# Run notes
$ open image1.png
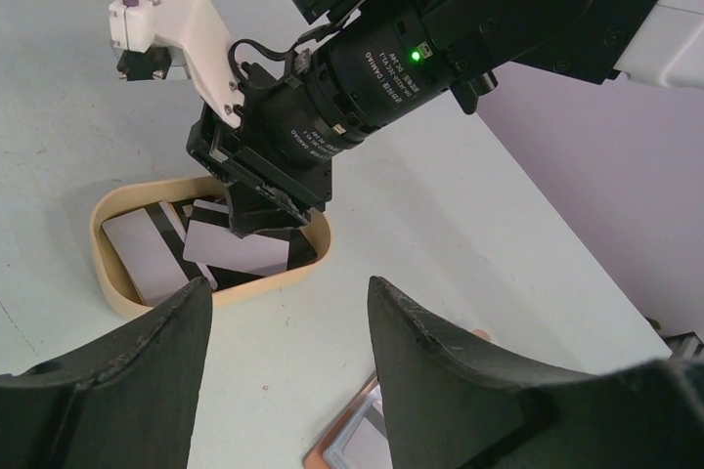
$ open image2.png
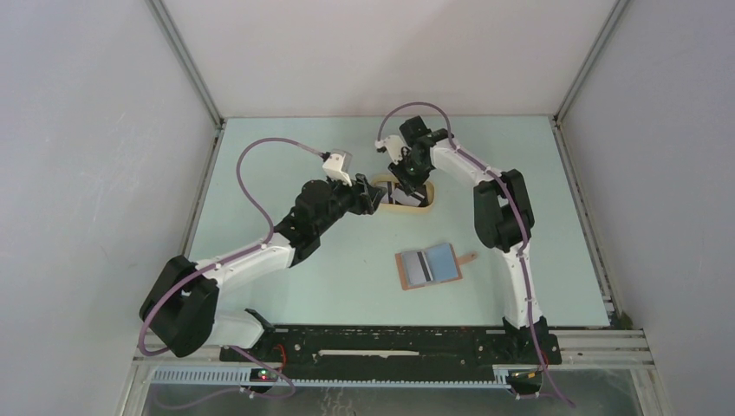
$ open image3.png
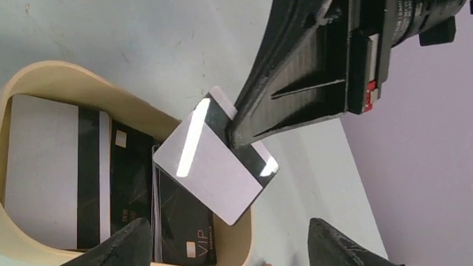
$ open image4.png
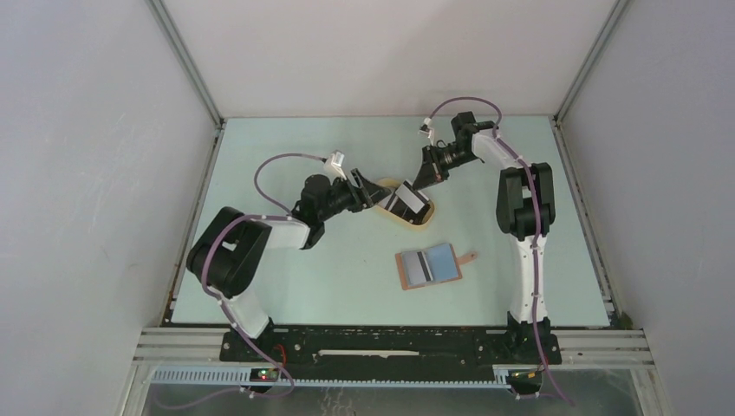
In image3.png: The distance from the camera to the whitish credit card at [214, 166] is 23 centimeters.
